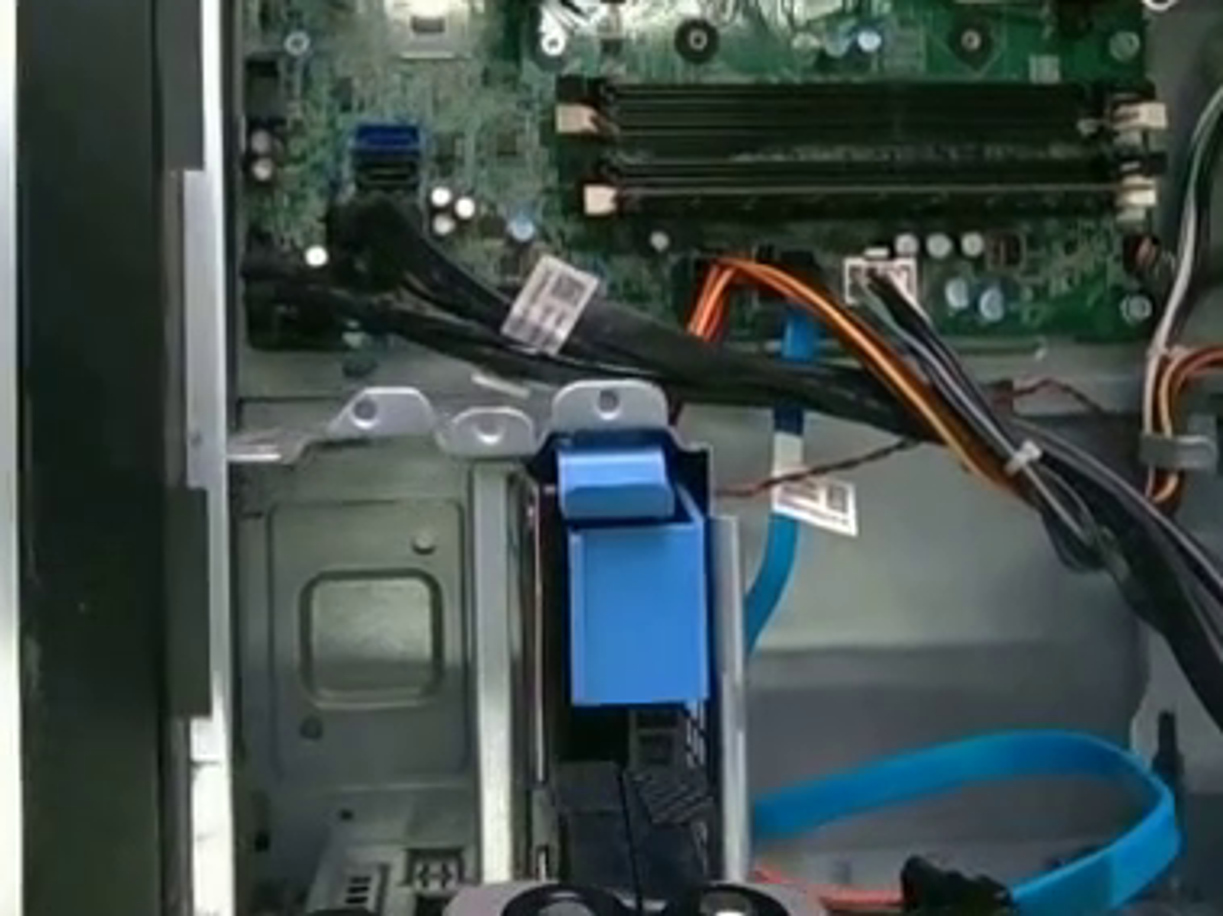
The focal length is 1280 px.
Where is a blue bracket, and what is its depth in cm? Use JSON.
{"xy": [630, 517], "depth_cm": 19.3}
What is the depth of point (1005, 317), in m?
0.34
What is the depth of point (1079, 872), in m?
0.16
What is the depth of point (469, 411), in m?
0.19
